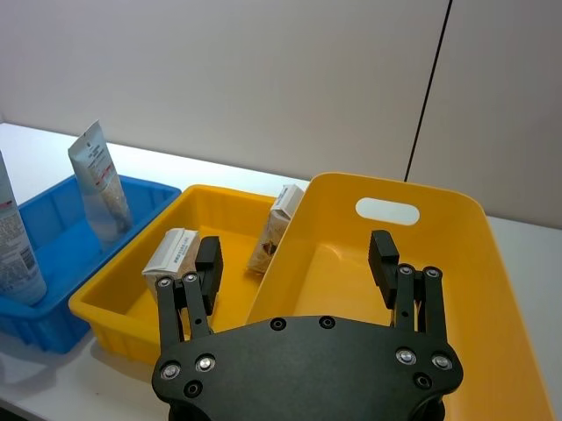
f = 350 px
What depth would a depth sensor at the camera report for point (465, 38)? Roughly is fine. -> 45 centimeters
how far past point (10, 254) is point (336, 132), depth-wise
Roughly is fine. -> 24 centimeters
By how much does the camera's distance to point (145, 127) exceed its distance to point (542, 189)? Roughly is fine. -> 15 centimeters
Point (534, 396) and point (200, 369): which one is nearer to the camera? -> point (200, 369)
